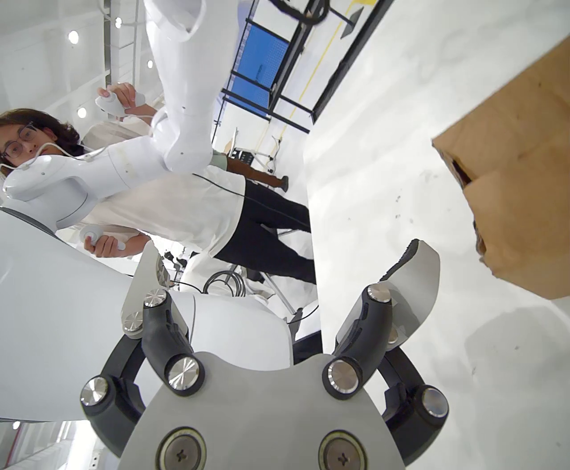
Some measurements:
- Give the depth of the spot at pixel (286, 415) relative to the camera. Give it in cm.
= 5.2
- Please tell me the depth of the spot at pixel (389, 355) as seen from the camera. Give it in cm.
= 8.3
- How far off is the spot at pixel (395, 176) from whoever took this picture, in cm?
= 24.1
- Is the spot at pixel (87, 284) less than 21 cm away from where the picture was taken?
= No.
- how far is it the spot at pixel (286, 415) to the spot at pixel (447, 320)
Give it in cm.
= 16.4
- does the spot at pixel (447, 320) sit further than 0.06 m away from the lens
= Yes.
